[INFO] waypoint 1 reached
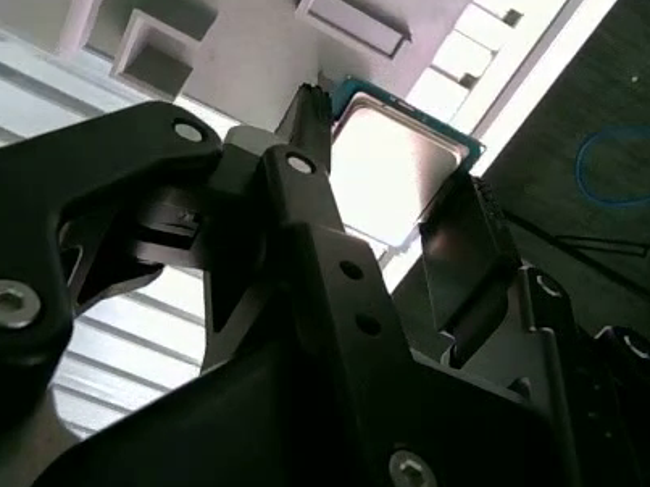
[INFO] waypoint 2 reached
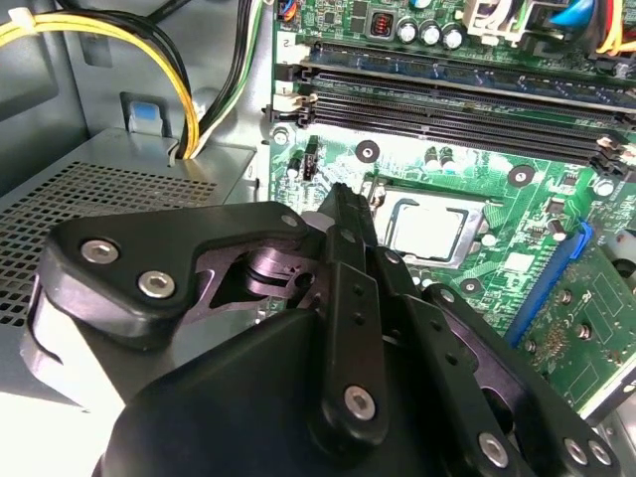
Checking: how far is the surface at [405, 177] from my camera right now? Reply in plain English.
The camera is 7.9 inches from the surface at [405, 177].
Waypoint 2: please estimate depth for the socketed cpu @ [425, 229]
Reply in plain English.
It's 8.3 inches away.
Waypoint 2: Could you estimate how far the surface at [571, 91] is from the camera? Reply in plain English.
Maybe 5.7 inches.
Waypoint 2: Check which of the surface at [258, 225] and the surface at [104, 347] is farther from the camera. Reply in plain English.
The surface at [258, 225] lies farther out.
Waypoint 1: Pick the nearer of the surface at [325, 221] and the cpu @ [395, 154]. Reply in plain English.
The surface at [325, 221] is nearer.
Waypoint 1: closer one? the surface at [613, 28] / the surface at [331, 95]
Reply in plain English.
Looks like the surface at [331, 95].
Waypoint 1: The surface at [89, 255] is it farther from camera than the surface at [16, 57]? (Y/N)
N
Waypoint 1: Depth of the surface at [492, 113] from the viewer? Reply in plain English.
13.8 inches.
